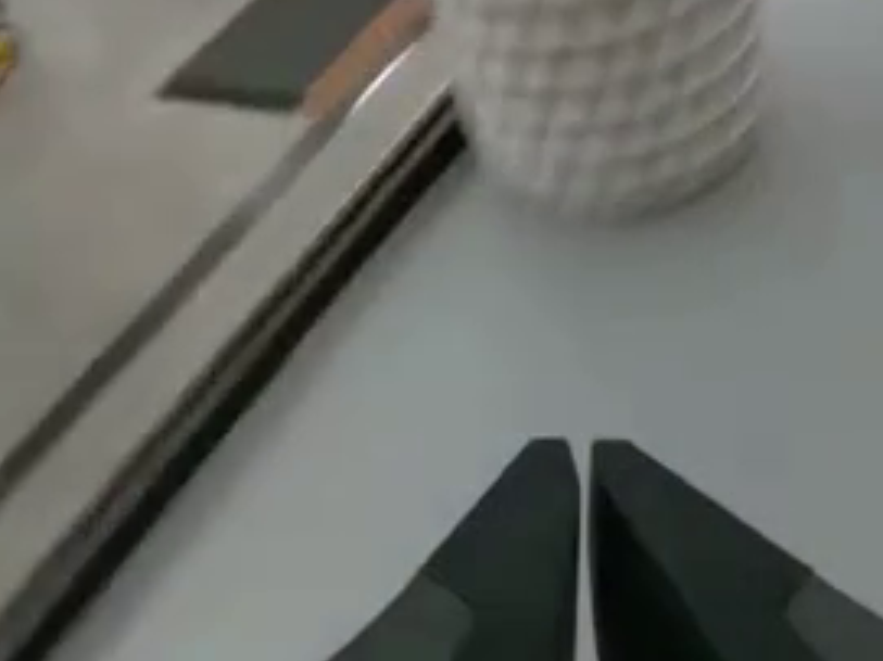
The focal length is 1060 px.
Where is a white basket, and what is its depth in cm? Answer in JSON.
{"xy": [594, 27], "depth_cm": 39.8}
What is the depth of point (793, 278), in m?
0.417
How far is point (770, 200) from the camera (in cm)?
45.2
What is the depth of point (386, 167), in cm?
52.2
